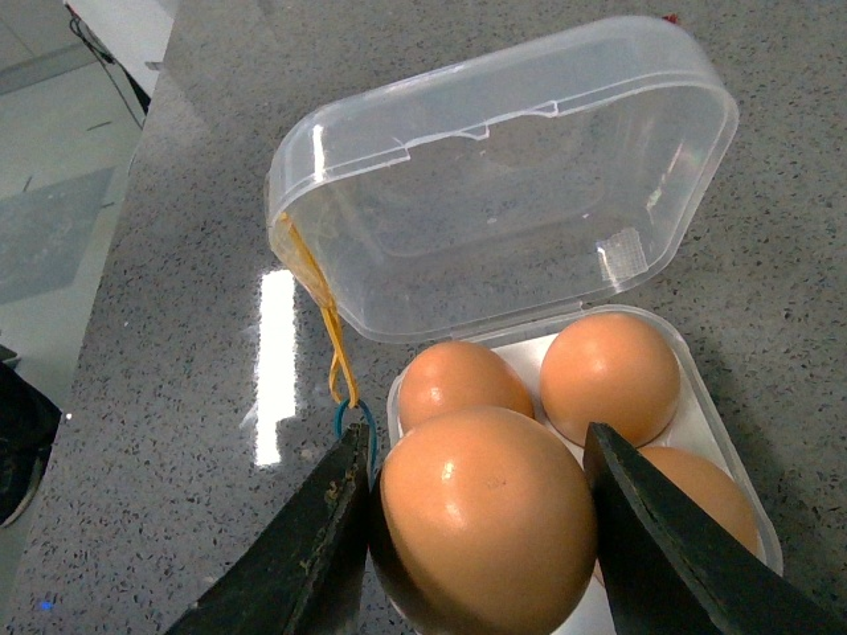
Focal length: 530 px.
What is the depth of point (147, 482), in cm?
23.1
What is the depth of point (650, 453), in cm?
13.4
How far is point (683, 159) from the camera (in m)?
0.120
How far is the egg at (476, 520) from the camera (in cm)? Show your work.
Actual size ≈ 3.6 cm
Edges: (372, 520), (596, 520)
Size in the image = 596 - 372 = 224 px
Distance from the camera = focal length × actual size / size in the image = 530 × 3.6 / 224 = 8.5 cm
